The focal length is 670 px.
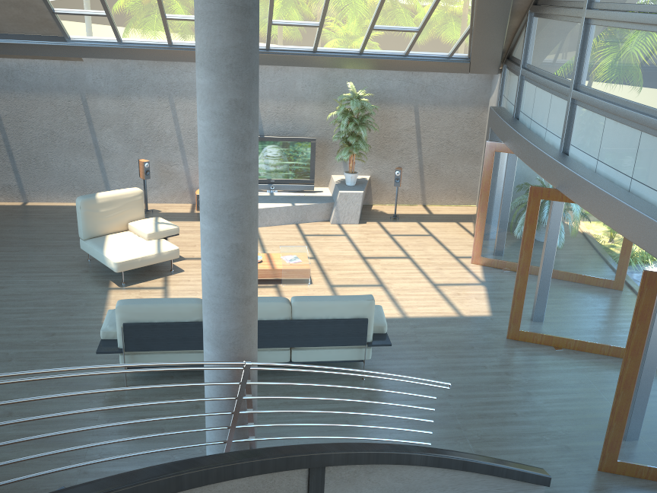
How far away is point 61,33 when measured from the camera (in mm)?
10513

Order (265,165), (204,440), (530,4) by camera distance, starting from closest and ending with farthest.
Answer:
(204,440) → (530,4) → (265,165)

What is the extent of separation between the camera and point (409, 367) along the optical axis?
7628mm

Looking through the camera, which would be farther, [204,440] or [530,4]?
[530,4]

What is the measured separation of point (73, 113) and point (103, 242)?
3.60 metres

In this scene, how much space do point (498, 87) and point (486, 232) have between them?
3271mm

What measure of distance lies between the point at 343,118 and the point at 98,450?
746 centimetres

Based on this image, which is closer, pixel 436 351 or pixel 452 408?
pixel 452 408

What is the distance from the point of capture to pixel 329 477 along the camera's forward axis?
136 inches

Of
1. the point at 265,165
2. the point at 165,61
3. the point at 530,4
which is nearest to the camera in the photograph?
the point at 530,4

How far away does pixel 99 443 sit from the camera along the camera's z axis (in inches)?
156

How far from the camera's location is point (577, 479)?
591 centimetres

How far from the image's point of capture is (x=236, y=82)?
4.03 m

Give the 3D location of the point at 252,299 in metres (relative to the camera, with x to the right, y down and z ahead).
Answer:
(-0.52, 0.36, 4.61)

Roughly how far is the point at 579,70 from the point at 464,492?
5387 millimetres

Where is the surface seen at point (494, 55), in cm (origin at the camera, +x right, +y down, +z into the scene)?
(276, -317, 1113)

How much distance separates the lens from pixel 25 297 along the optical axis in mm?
8905

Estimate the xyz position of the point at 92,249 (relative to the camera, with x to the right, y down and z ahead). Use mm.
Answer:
(-3334, 50, 9660)

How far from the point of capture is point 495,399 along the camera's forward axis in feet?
23.2

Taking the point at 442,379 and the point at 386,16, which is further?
the point at 386,16

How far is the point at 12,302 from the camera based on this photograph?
345 inches

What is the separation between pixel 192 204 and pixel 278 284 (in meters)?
4.08

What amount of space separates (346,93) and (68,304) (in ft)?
21.0
